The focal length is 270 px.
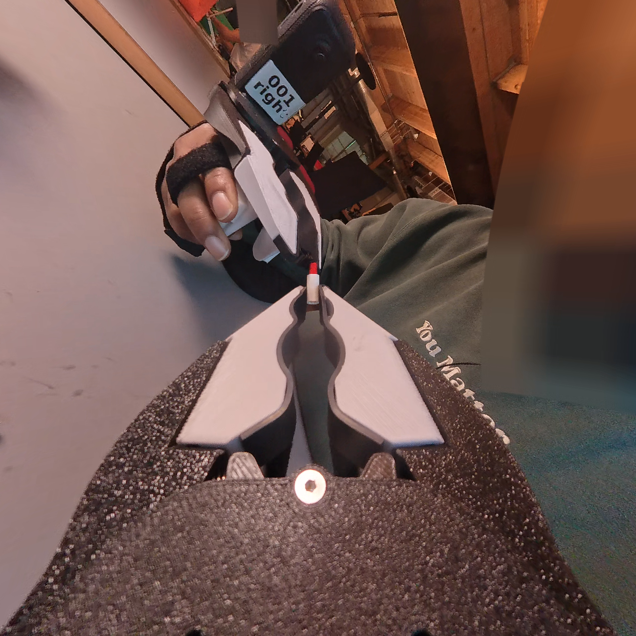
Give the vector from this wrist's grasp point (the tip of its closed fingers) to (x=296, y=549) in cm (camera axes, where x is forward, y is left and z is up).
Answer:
(-10.9, 0.4, -5.3)

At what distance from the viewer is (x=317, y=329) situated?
1.142 ft

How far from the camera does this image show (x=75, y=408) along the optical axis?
5.14 inches

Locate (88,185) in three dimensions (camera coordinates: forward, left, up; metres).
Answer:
(0.219, 0.188, 0.109)

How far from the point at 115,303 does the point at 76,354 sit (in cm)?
4.6

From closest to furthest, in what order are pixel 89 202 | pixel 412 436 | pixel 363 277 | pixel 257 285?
1. pixel 412 436
2. pixel 89 202
3. pixel 257 285
4. pixel 363 277

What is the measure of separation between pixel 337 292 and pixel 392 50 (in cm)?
633.3

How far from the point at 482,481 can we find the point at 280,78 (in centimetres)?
26.5

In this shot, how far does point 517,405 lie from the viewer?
21.8 cm

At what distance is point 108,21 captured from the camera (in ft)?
1.295

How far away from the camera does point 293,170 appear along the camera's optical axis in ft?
0.726

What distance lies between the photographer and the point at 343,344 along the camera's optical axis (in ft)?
0.314

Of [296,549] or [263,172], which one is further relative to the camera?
[263,172]

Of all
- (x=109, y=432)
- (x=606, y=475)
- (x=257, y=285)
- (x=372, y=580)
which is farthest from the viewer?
(x=257, y=285)

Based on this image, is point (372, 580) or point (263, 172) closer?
point (372, 580)

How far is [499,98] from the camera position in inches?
137.69

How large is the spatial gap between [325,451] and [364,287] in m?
0.217

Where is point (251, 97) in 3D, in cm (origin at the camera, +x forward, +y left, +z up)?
(21.3, 5.3, 17.6)

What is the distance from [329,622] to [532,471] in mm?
233

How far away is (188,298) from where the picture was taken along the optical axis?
24.2 cm

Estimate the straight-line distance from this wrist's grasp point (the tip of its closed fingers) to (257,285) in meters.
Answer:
0.197

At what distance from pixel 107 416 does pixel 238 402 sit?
0.114 m

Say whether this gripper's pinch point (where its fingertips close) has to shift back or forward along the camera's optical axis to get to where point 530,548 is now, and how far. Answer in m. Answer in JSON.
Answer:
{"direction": "back", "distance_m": 0.105}

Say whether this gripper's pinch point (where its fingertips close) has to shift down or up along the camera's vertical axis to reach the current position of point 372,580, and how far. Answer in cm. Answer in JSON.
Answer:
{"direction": "down", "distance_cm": 5.5}

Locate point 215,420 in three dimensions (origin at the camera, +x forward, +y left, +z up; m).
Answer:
(0.069, 0.026, -0.026)

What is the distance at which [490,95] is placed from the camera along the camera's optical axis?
11.344ft
